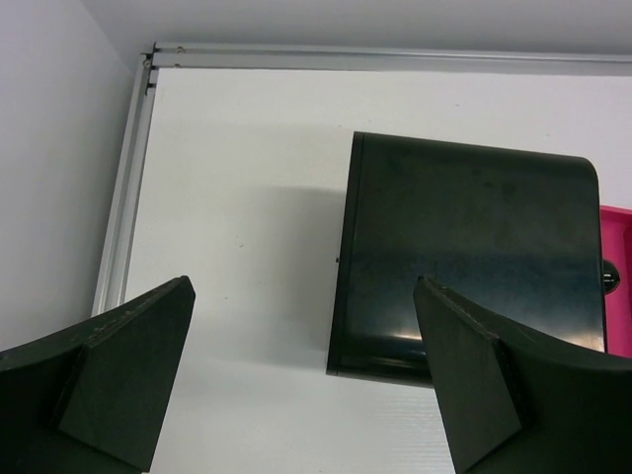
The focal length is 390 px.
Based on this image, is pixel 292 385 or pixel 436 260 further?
pixel 292 385

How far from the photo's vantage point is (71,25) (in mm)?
483

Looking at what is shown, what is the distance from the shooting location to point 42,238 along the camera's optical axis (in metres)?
0.447

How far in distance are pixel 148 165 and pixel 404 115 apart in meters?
0.338

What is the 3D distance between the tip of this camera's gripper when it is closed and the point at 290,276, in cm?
31.1

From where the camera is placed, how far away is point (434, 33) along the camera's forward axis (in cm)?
51.6

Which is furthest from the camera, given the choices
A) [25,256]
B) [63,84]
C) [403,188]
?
[63,84]

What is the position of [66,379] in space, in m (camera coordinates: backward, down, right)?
(-0.076, 0.028, -0.050)

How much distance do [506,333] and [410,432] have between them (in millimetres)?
378

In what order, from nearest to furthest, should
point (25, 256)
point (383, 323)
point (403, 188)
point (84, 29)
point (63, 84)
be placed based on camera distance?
point (383, 323), point (403, 188), point (25, 256), point (63, 84), point (84, 29)

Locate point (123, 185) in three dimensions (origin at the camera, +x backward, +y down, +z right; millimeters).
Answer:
(-495, -67, -252)

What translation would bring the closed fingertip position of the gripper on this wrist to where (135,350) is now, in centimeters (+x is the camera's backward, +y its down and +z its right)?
(4.6, 1.2, -4.3)

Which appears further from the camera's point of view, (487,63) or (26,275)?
(487,63)

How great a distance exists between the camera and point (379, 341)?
264 mm

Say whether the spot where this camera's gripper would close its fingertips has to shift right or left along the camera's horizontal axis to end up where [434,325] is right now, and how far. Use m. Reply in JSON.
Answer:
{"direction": "right", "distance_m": 0.045}

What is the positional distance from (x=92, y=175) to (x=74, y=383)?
0.532m

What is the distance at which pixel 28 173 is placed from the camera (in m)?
0.424

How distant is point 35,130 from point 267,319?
1.107 feet

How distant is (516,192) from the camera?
11.30 inches

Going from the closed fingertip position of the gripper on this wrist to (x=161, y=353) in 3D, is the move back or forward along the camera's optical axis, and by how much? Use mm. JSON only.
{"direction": "back", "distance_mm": 30}

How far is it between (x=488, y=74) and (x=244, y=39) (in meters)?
0.341

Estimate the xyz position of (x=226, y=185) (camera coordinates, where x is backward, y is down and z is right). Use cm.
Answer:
(-48.6, -6.6, -11.7)

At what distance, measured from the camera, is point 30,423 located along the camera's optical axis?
2.61 inches

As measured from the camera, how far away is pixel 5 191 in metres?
0.397

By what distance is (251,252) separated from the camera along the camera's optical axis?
0.465 meters

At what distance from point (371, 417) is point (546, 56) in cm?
51.9

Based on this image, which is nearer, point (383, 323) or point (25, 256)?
point (383, 323)
